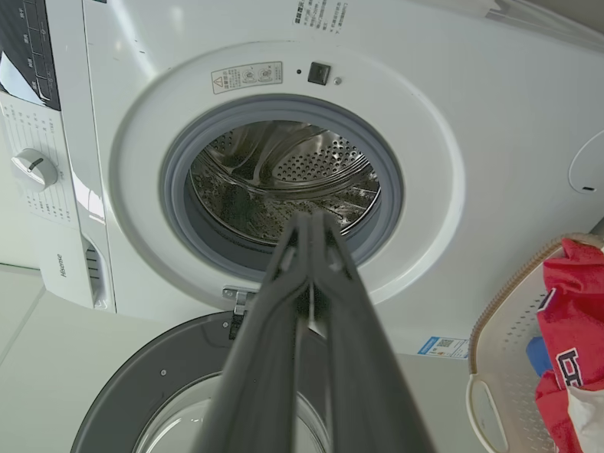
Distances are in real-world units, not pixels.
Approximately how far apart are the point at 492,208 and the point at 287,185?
0.54 m

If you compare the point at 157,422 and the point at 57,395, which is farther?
the point at 57,395

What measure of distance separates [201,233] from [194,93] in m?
0.24

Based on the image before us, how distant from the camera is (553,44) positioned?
1.242 feet

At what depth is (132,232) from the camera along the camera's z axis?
57.6 centimetres

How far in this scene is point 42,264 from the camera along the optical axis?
624 mm

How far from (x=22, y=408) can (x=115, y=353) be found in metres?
0.30

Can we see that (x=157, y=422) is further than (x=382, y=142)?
Yes

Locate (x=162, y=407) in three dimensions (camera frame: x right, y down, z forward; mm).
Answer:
(-209, 270, 584)

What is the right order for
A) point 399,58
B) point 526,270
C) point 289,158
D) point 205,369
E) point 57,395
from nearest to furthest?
point 399,58, point 526,270, point 205,369, point 289,158, point 57,395

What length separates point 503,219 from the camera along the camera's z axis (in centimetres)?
54.4

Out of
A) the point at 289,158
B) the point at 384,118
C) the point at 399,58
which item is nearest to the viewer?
the point at 399,58

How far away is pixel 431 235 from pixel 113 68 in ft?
1.57

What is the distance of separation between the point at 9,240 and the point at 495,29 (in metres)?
1.74

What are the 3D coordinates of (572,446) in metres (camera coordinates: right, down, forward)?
(0.329, 0.269, 0.465)

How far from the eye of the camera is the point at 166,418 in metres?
0.58

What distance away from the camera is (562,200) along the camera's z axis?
0.52 meters

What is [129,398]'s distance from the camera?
0.58 meters

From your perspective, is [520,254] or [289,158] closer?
[520,254]

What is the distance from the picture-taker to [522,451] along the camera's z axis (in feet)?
1.70

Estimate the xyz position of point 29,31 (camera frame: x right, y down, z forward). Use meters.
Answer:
(-0.285, -0.203, 0.381)

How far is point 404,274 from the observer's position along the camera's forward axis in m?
0.65

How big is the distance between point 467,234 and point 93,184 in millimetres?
529
